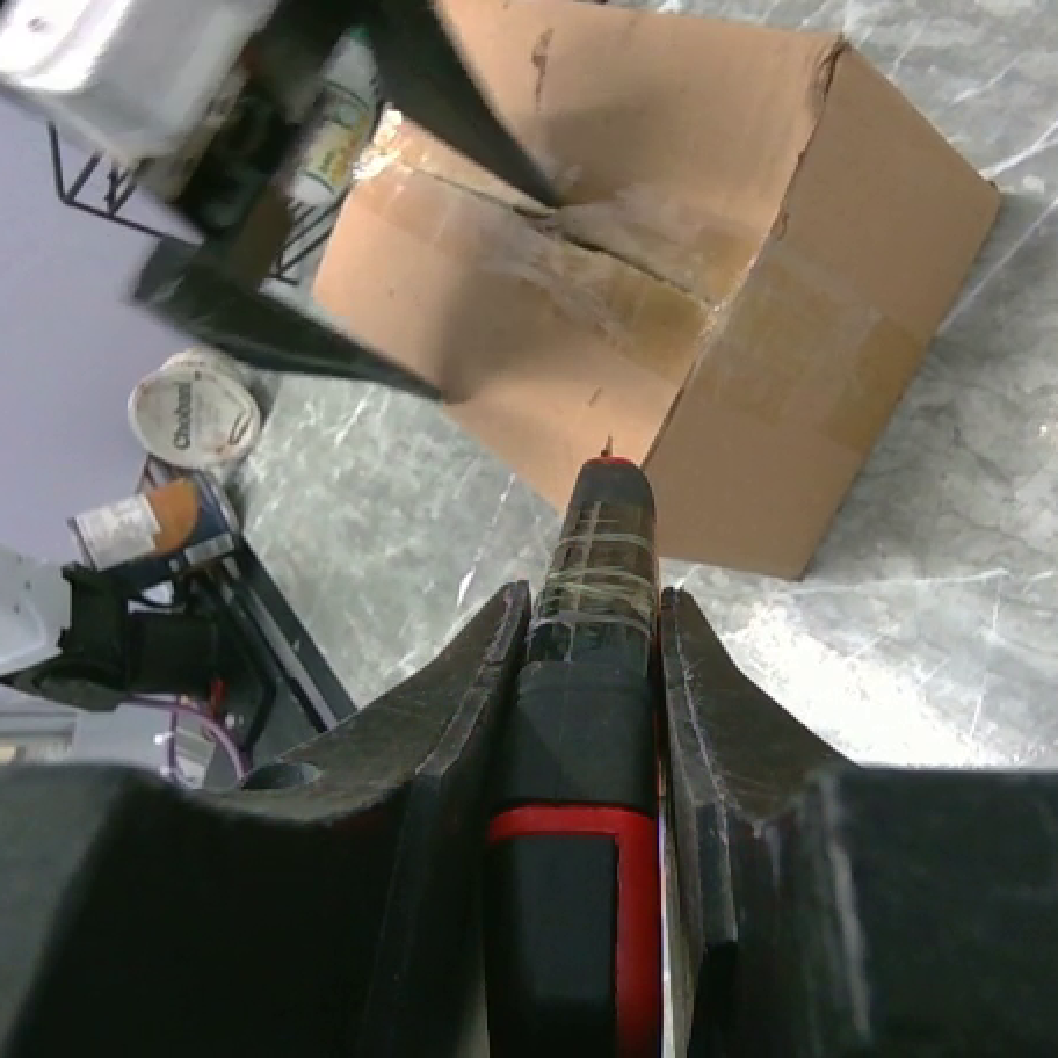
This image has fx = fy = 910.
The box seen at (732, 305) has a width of 15.9 cm.
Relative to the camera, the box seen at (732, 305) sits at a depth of 26.5 cm.
